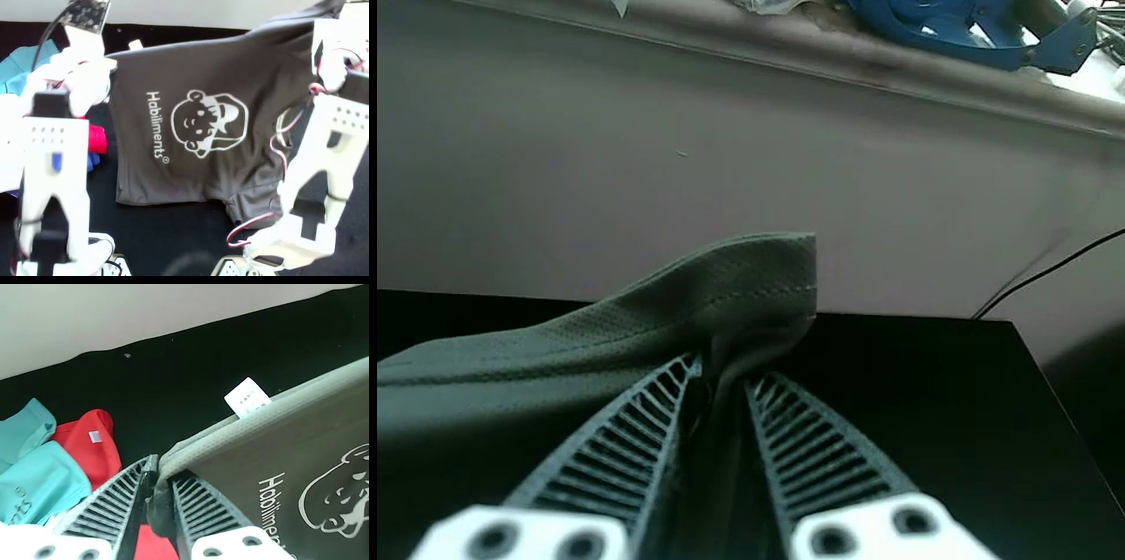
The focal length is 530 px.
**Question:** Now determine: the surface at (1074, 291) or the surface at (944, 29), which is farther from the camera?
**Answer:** the surface at (1074, 291)

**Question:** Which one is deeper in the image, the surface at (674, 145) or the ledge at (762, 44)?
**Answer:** the surface at (674, 145)

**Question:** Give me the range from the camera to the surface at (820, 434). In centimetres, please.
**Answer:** around 9.8 centimetres

